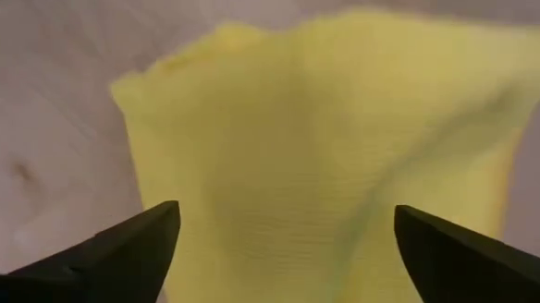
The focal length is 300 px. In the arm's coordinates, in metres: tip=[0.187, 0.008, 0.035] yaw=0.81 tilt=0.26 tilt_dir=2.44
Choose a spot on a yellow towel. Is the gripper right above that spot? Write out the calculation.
Yellow towel: at (276, 179)
Spot straight below the gripper: (283, 190)
Offset right in the picture ~ -0.003 m
Offset up in the picture ~ 0.006 m
Picture right, in the arm's axes = (cos(yaw), sin(yaw)) = (cos(0.81), sin(0.81)) = (0.689, 0.724)
Picture up, in the arm's axes = (-sin(yaw), cos(yaw)) = (-0.724, 0.689)
Move = offset right * picture right + offset up * picture up = -0.003 * (0.689, 0.724) + 0.006 * (-0.724, 0.689) = (-0.006, 0.002) m
New position = tip + move = (0.187, 0.008) + (-0.006, 0.002) = (0.181, 0.010) m
Length of the move = sqrt((-0.006)**2 + 0.002**2) = 0.006 m
Lined up (within 0.02 m)? 0.006 < 0.02, so yes
